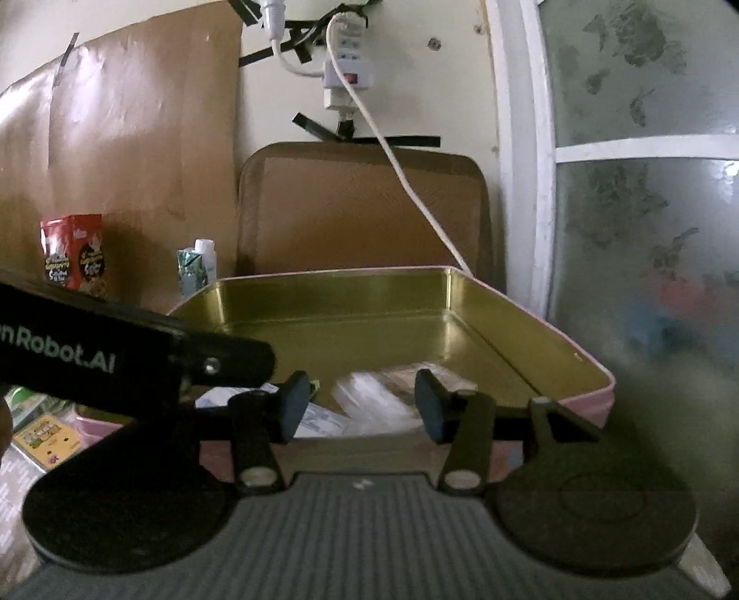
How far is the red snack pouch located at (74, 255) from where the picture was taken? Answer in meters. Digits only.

0.376

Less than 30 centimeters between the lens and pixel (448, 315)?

No

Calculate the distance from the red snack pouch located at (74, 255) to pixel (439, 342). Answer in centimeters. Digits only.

52.2

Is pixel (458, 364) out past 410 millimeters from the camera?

No

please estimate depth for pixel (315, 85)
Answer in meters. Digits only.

0.448

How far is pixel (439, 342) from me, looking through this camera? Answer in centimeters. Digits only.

36.9

